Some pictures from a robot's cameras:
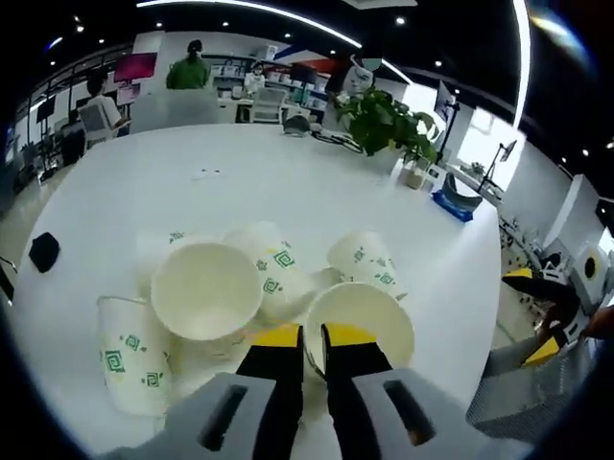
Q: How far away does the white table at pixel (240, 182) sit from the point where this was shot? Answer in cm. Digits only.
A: 38.1
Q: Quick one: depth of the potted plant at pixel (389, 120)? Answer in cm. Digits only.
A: 53.0
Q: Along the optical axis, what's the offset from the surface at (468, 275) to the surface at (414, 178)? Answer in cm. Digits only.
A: 32.8
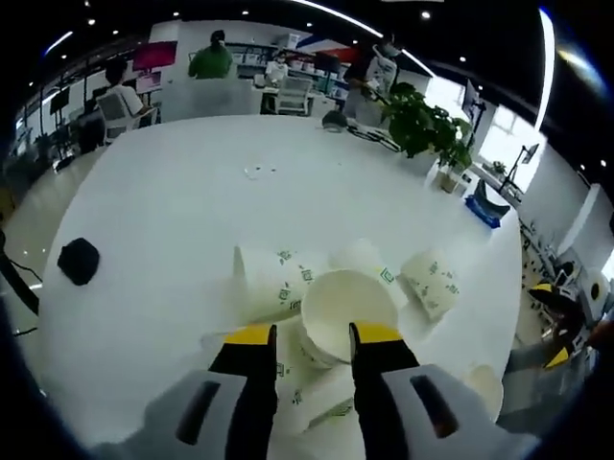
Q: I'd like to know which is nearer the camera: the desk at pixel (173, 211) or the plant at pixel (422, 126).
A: desk
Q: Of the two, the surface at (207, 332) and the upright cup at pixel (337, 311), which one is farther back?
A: surface at (207, 332)
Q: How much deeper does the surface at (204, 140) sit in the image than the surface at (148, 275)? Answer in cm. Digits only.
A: 31.4
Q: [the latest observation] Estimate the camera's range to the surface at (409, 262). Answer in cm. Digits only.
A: 23.4
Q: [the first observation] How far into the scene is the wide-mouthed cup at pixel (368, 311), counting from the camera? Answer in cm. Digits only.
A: 12.8
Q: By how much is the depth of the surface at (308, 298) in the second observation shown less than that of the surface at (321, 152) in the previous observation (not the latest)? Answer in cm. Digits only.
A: 56.6
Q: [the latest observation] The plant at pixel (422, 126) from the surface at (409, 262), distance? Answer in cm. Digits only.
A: 51.2
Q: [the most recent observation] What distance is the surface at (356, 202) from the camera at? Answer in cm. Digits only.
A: 39.1
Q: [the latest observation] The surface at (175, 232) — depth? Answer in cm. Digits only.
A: 23.6
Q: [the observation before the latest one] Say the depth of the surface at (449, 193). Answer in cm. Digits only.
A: 57.2
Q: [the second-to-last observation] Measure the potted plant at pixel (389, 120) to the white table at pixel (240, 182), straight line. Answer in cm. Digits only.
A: 47.7
